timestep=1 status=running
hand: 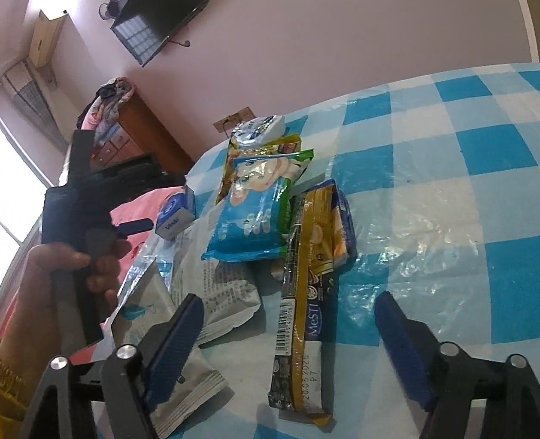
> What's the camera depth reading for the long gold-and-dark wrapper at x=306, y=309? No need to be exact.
129 millimeters
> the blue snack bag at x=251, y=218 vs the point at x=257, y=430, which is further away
the blue snack bag at x=251, y=218
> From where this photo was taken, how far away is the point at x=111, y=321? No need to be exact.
284 millimeters
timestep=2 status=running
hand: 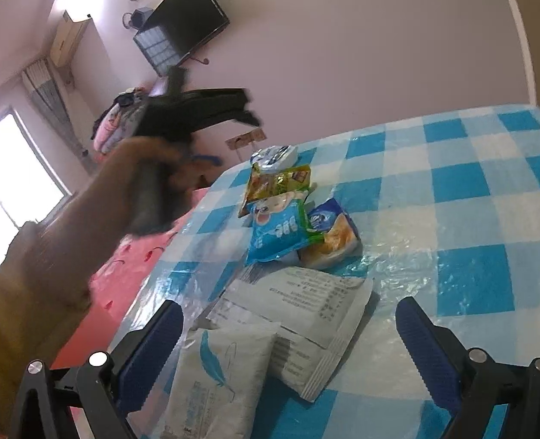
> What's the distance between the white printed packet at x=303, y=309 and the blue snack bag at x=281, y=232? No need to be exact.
78 millimeters
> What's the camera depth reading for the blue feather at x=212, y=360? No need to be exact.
166 millimeters
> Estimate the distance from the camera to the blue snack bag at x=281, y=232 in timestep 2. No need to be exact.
237 millimeters
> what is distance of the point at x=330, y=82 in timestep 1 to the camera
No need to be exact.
1227 millimeters
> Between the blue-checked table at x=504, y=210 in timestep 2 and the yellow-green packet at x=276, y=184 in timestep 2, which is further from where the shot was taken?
the yellow-green packet
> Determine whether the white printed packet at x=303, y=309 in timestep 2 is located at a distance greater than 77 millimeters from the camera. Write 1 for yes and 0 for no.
1
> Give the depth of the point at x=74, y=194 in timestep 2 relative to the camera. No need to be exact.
2298 millimeters
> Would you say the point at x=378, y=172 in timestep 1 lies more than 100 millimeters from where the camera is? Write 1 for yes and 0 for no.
1
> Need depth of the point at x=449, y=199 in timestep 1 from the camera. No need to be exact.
140 millimeters
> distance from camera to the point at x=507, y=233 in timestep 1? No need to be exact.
101 millimeters
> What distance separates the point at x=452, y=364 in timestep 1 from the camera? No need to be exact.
56 millimeters
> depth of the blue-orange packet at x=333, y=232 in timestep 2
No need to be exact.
236 millimeters
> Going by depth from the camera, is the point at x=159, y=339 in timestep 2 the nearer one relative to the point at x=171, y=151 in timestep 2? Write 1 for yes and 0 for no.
1
